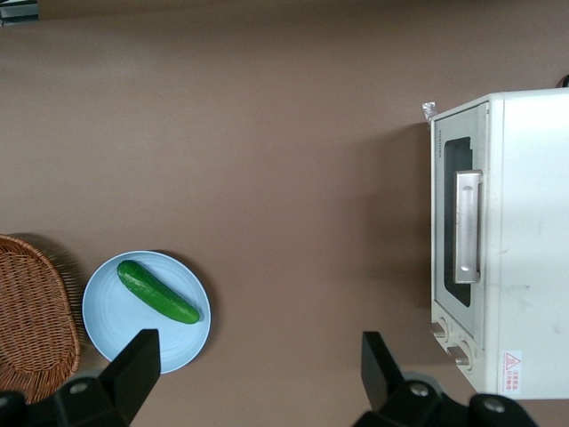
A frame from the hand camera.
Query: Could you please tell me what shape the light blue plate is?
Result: It is round.
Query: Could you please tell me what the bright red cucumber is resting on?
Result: The cucumber is green, and it's on a plate.
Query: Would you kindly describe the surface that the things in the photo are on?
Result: They are on a plain, brownish surface.
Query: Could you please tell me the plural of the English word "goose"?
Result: It is "geese".
Query: What's the distance from my viewpoint to the red warning sticker at (513, 361)? A rough figure will do.
Result: 16 inches
Query: Determine the distance from the red warning sticker at (513, 361) to the point at (299, 100). A rough figure will do.
Result: 18 inches
